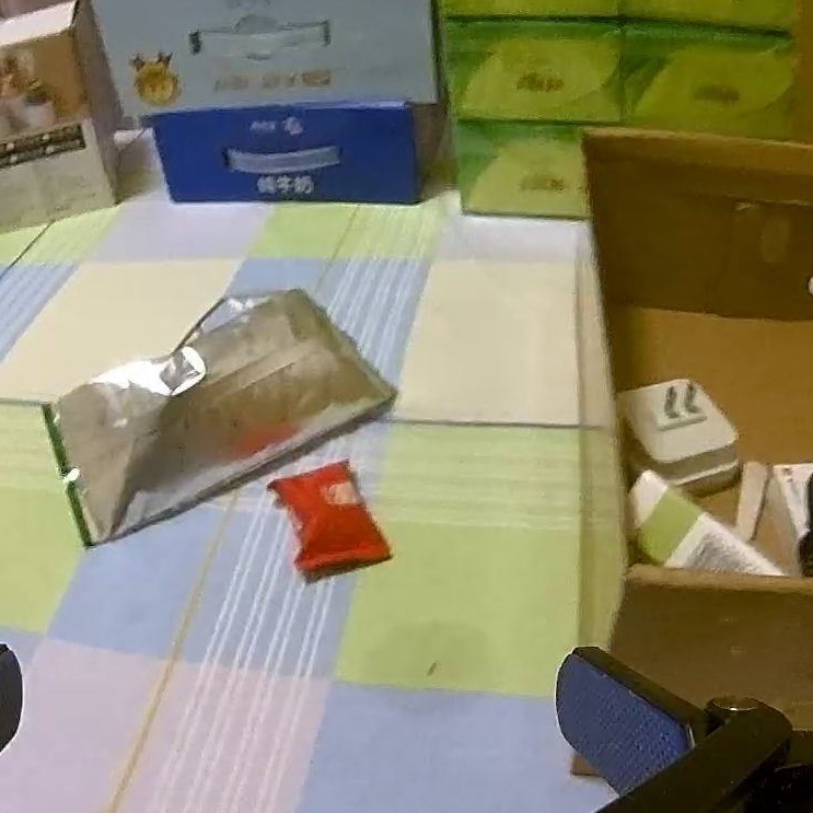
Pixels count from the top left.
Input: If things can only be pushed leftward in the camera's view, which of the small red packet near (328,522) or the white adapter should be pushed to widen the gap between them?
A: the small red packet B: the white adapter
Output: A
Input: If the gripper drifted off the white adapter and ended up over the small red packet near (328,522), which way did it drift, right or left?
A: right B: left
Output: B
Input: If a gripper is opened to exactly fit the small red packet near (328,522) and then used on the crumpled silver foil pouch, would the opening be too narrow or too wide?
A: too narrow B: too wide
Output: A
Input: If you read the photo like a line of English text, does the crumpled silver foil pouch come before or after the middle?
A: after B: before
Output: B
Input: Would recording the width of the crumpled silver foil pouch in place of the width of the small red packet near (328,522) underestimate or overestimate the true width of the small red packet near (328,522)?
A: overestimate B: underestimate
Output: A
